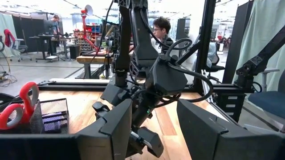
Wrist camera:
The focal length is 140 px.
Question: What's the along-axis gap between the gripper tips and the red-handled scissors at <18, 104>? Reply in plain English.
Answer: In the gripper's forward direction, the gap from the tips to the red-handled scissors at <18, 104> measures 10.1 centimetres.

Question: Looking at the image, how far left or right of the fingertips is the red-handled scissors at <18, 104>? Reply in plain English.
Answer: The left/right gap between the gripper fingers and the red-handled scissors at <18, 104> measures 20.8 centimetres left.

